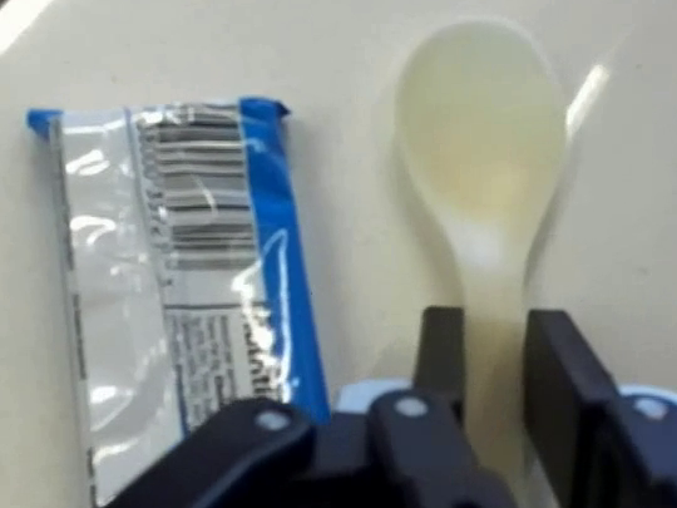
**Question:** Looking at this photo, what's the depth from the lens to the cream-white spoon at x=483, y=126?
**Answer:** 195 mm

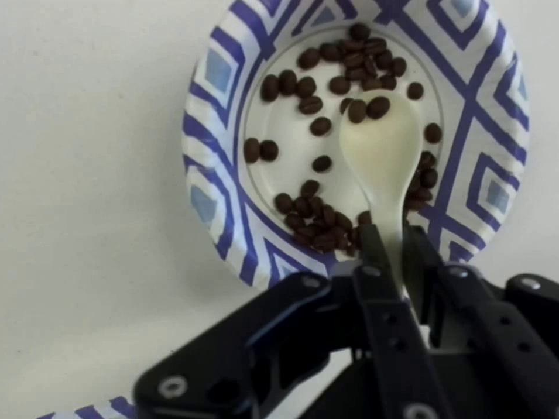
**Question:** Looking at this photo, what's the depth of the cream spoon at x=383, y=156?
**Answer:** 187 mm

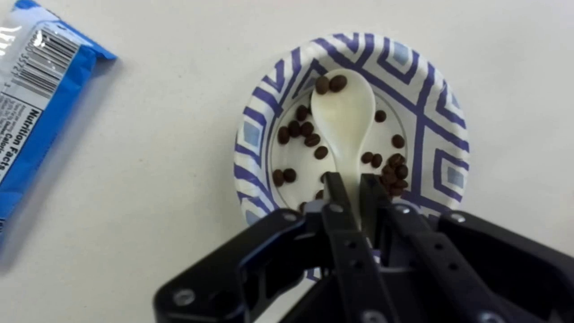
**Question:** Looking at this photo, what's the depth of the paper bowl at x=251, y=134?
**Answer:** 183 mm

